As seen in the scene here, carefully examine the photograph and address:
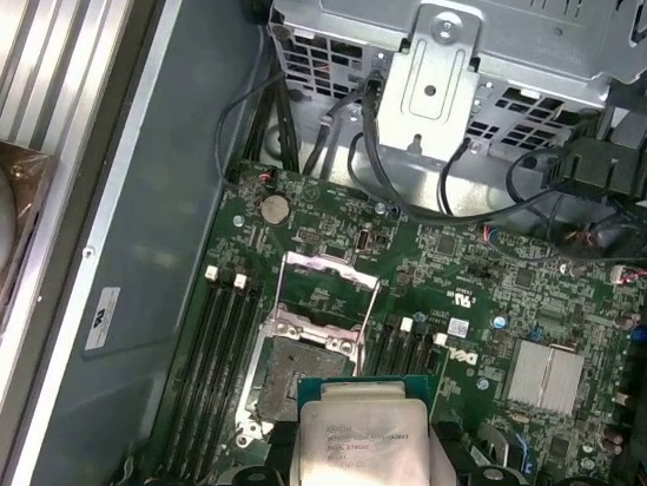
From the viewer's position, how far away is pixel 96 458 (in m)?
0.261

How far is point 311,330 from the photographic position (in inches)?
12.43

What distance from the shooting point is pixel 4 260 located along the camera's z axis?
1.157 feet

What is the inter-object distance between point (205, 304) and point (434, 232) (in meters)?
0.167

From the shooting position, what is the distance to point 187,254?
12.14 inches

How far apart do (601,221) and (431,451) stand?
9.30 inches

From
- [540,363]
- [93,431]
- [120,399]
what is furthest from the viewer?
[540,363]

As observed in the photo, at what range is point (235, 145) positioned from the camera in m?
0.340

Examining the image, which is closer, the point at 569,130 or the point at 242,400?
the point at 569,130

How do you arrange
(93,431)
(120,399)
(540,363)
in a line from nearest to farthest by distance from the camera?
(93,431) < (120,399) < (540,363)

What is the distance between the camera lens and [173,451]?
1.042 ft

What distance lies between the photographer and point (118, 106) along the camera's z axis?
0.626 feet

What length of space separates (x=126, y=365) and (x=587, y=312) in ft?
0.981

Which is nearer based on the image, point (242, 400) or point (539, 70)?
point (539, 70)

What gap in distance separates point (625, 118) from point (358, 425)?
8.67 inches

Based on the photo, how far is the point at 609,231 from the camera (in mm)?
327

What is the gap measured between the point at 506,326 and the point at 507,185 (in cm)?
9.7

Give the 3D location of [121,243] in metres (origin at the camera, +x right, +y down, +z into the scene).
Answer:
(-0.089, 0.000, 0.210)

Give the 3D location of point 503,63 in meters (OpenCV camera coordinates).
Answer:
(0.099, -0.099, 0.257)

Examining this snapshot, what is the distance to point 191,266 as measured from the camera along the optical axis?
32.2 centimetres

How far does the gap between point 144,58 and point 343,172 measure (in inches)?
7.13

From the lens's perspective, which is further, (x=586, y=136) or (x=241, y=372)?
(x=241, y=372)

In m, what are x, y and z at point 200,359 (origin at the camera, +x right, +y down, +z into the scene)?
(-0.085, 0.081, 0.325)
